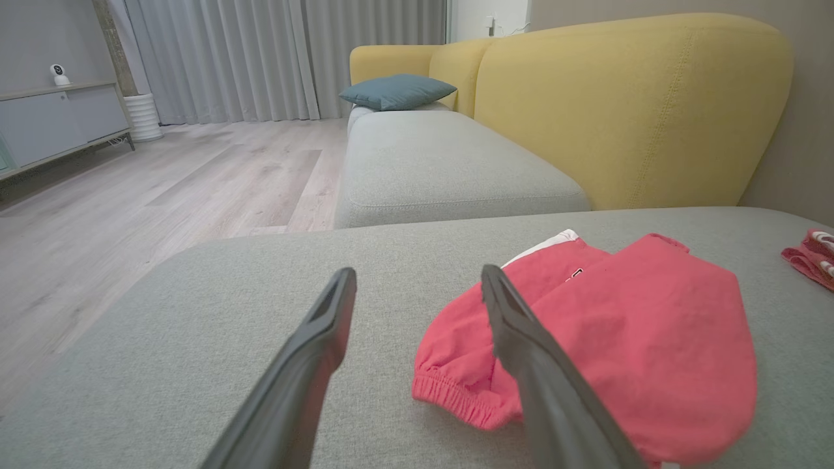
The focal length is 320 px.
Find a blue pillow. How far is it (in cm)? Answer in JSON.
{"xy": [397, 90], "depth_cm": 161.3}
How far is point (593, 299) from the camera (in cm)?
25.9
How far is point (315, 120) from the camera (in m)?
3.44
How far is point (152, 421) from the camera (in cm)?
21.7
